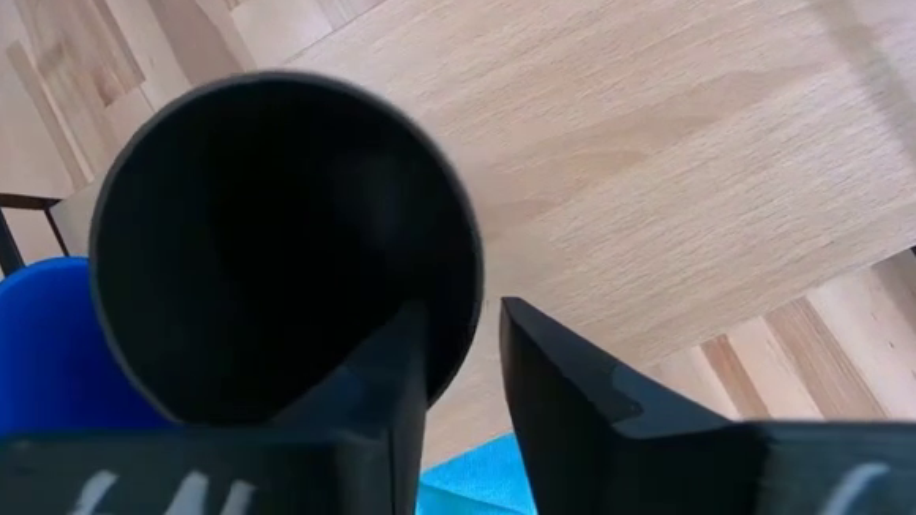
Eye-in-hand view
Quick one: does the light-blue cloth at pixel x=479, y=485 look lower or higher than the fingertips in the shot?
Lower.
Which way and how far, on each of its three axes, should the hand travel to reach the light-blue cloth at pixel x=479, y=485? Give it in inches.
Right: 1.1 inches, down: 8.7 inches, forward: 6.4 inches.
